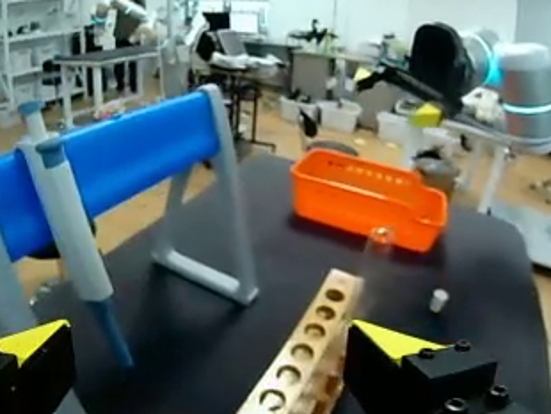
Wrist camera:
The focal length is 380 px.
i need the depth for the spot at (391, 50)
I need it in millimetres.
Looks like 3749 millimetres.
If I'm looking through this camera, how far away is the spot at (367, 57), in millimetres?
4051 millimetres, roughly.
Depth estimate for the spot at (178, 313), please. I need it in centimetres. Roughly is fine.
Around 46 centimetres.
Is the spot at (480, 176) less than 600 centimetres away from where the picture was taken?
Yep.
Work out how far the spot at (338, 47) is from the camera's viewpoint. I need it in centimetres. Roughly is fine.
467 centimetres, roughly.
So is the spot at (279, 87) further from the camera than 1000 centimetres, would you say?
Nope.
